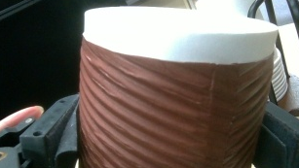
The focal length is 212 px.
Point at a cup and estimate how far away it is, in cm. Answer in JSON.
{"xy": [168, 96], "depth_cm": 5.5}
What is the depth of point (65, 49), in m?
1.37
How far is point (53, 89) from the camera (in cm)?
132.2
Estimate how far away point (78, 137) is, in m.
0.08
